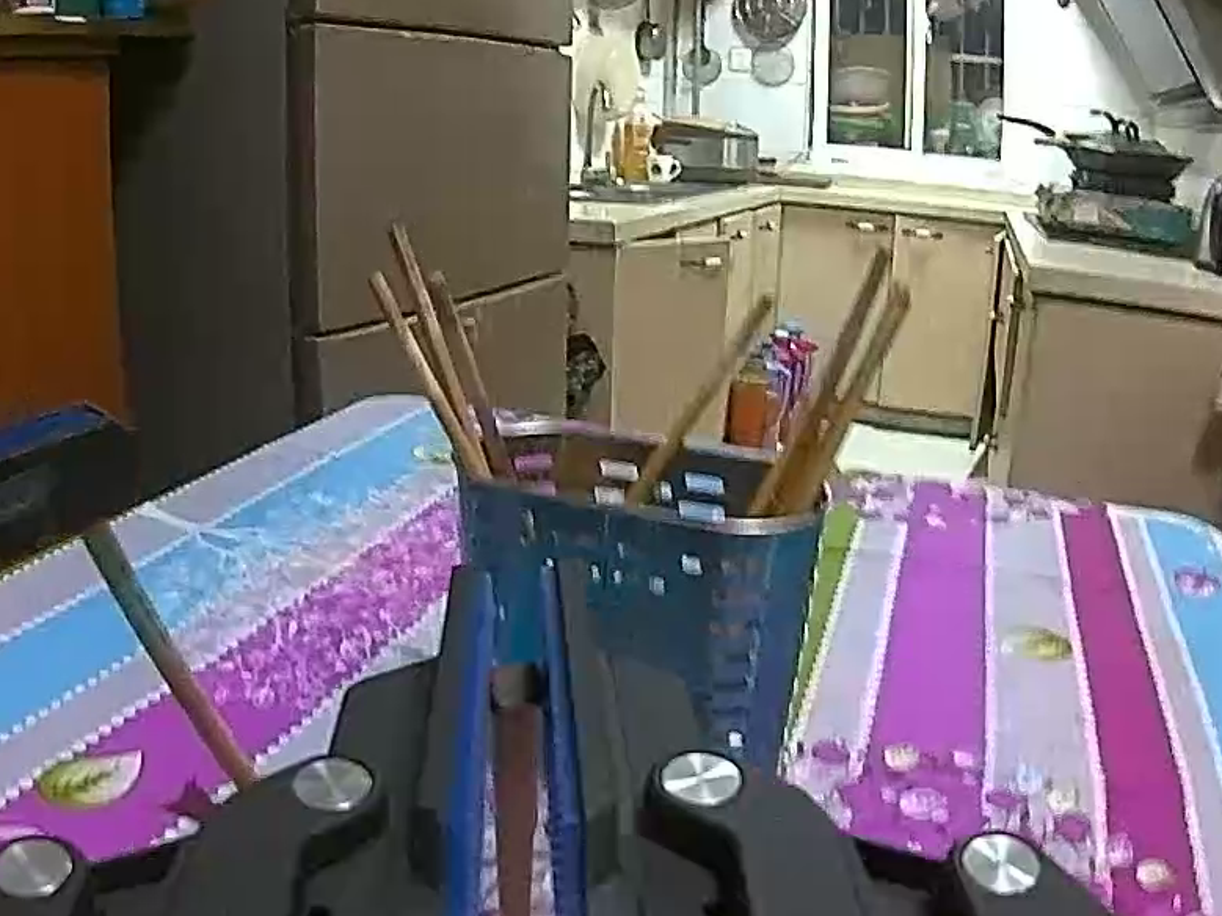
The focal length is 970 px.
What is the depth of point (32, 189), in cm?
96.7
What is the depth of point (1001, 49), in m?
3.202
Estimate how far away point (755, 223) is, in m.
2.865
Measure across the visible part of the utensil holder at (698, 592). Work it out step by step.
True size ≈ 13.8 cm
Opposite edges: (465, 559), (805, 615)
Size in the image = √((805 − 465)² + (615 − 559)²) = 345 px
